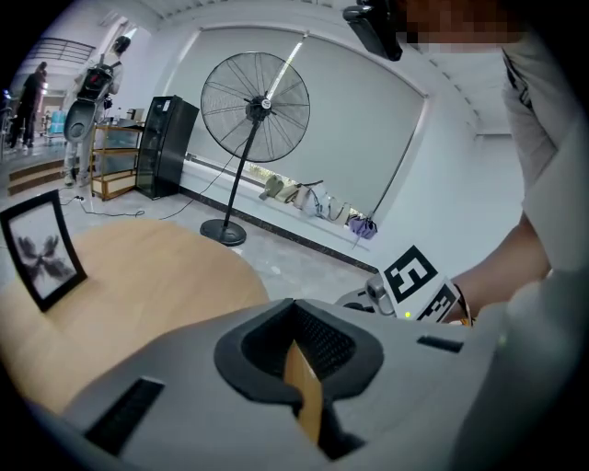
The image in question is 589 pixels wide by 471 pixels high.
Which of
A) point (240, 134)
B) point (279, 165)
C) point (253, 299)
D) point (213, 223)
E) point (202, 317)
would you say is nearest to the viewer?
point (202, 317)

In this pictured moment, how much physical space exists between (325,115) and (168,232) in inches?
69.25

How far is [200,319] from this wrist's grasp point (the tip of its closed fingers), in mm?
196

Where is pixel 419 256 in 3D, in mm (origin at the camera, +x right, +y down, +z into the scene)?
(138, 28, 117)

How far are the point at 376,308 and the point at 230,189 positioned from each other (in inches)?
64.37

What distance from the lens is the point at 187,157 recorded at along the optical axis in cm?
153.3

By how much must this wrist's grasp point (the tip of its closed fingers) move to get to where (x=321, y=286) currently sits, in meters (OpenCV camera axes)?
(0.243, 0.424, 0.998)

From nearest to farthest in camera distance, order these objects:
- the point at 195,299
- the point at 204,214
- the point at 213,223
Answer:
the point at 195,299 < the point at 213,223 < the point at 204,214

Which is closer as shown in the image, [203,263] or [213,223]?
[203,263]

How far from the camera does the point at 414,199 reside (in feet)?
4.33

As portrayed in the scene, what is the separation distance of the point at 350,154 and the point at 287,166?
2.418ft

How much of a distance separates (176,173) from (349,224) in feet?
7.19

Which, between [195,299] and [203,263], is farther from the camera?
[203,263]

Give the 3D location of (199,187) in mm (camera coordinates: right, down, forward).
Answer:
(-1126, -525, 1459)

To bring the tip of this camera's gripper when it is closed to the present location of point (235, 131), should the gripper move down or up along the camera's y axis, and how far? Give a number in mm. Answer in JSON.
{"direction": "up", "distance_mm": 764}

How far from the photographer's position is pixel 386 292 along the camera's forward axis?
145 mm

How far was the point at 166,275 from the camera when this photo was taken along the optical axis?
0.685 ft

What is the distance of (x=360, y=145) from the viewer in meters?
1.35

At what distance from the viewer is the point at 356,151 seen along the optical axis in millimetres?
1380

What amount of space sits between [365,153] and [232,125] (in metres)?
1.42

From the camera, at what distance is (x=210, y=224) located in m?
1.16

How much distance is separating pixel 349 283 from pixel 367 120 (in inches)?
73.01

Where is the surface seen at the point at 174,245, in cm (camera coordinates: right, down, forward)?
(-29.3, 3.7, 28.3)

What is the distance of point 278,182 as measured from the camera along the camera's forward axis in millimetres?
1421

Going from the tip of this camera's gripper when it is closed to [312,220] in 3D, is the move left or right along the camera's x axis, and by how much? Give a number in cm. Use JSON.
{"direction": "right", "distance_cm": 22.1}

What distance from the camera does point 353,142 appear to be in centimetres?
134.5

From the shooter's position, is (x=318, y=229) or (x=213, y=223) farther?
(x=318, y=229)
